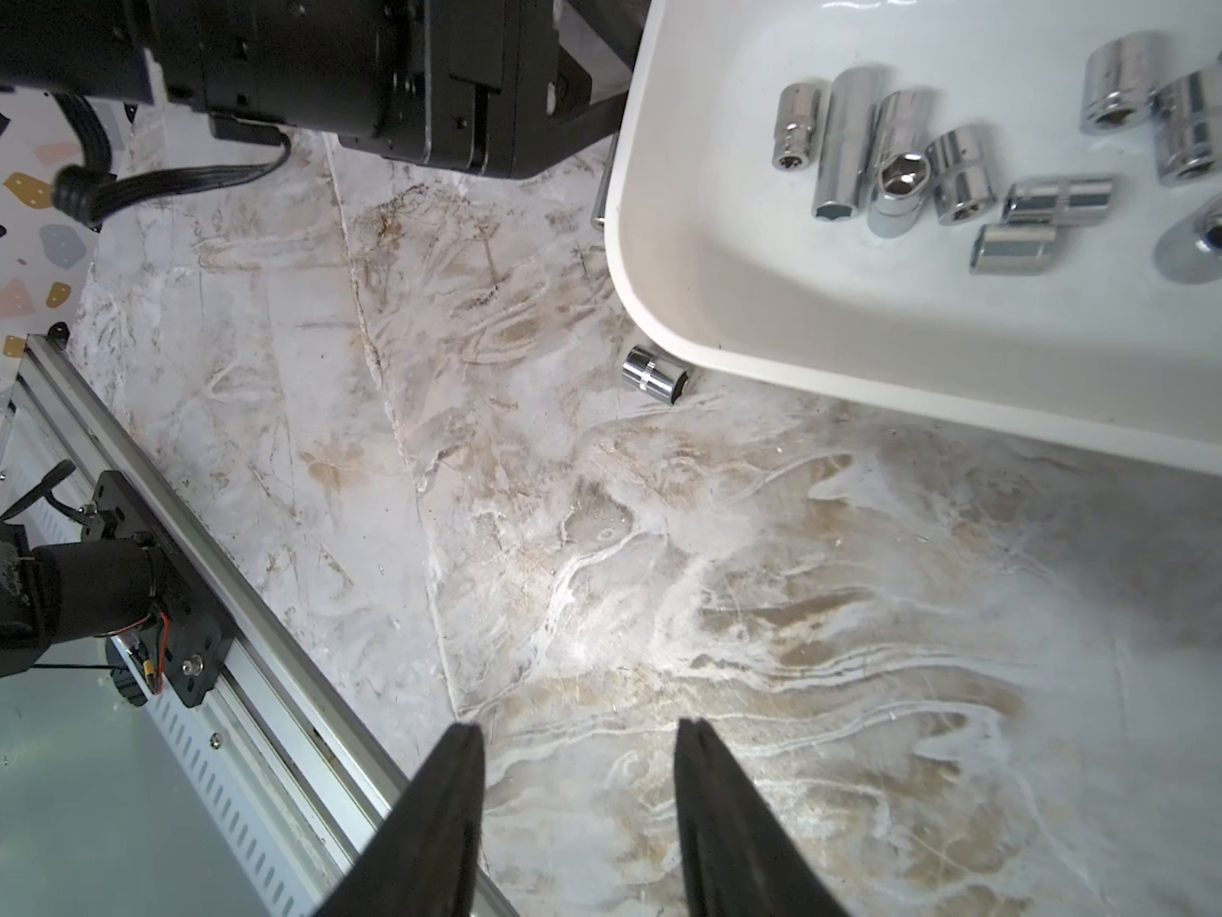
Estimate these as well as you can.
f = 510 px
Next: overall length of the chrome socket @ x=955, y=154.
The estimate for the length of the chrome socket @ x=955, y=154 is 31 mm.
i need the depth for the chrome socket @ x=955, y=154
From the lens, the chrome socket @ x=955, y=154 is about 184 mm away.
